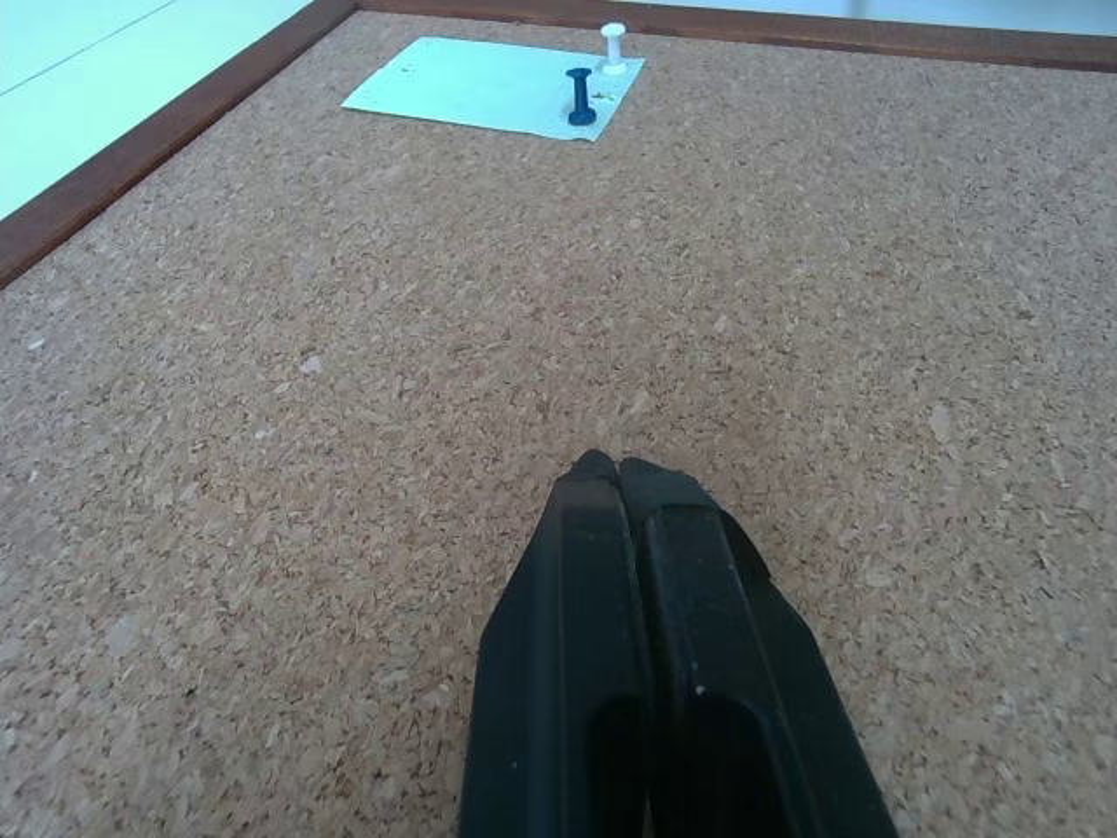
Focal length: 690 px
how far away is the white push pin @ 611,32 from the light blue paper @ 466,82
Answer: 44 mm.
